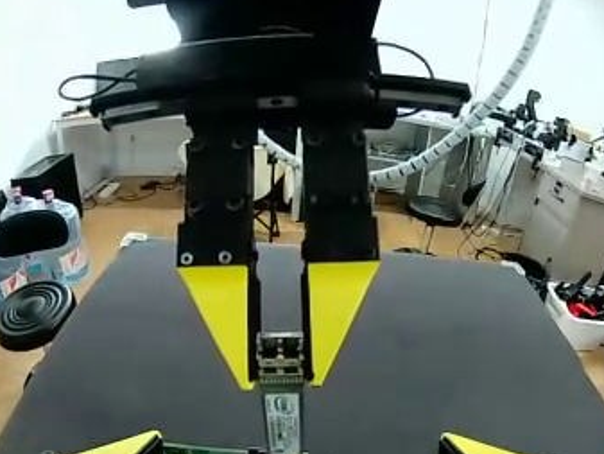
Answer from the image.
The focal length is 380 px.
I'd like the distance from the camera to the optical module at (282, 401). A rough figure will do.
5 in

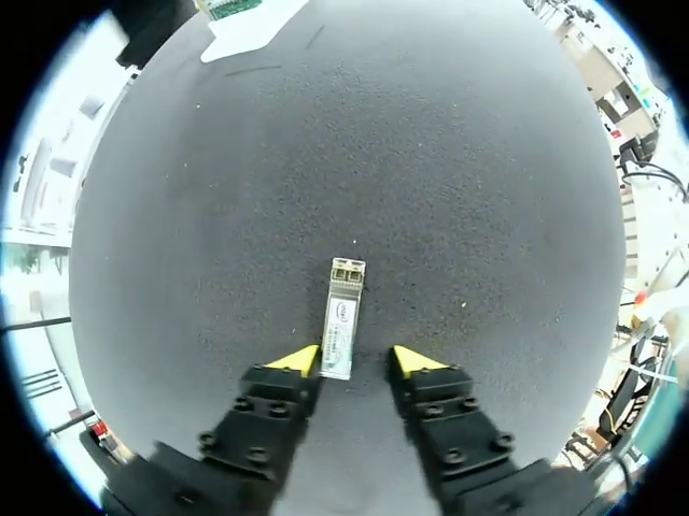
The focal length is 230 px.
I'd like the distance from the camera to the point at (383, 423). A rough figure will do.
4 in

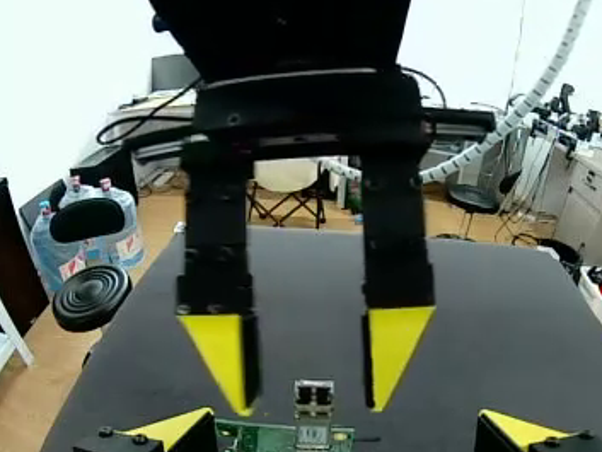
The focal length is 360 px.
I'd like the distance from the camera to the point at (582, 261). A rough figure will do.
57 in

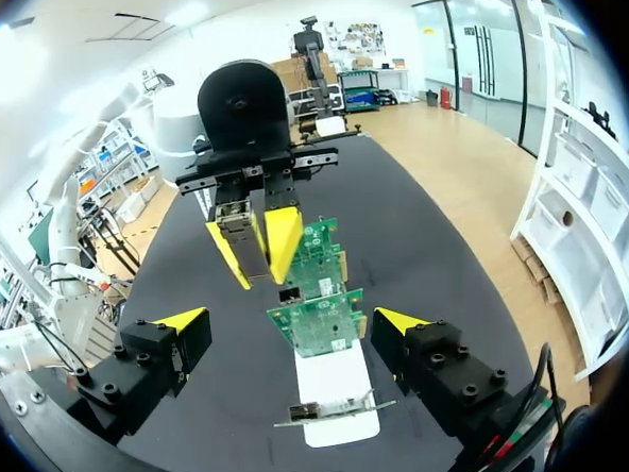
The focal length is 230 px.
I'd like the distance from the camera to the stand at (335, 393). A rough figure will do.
8 in

